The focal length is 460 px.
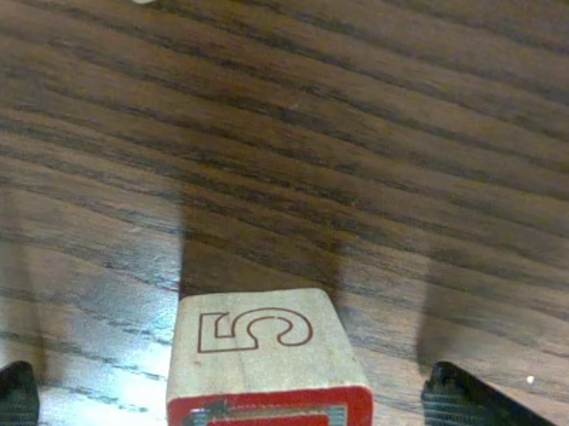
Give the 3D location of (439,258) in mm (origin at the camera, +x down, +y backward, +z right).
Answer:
(9, -94, 30)

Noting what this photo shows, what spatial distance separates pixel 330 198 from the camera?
0.09m

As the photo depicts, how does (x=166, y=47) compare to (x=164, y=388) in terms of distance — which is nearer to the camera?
(x=166, y=47)

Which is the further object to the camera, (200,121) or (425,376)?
(425,376)

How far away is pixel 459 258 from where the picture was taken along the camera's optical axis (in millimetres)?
95

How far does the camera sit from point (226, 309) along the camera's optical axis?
0.09 m

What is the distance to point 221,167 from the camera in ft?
0.27

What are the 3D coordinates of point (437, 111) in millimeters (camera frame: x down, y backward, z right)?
(-18, -85, 26)

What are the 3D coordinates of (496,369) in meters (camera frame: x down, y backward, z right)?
(0.034, -0.106, 0.046)

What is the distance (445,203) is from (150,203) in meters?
0.06

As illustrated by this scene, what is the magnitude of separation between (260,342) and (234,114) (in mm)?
39

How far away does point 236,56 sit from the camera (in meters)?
0.08

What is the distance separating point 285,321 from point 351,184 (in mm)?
28

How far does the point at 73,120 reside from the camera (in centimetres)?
7.7

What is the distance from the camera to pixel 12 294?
85 mm

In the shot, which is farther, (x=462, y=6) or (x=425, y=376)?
(x=425, y=376)

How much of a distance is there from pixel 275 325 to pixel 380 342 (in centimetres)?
3.0

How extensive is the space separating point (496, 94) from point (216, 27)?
0.05 metres

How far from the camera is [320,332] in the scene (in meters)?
0.08

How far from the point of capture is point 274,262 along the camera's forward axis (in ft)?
0.30
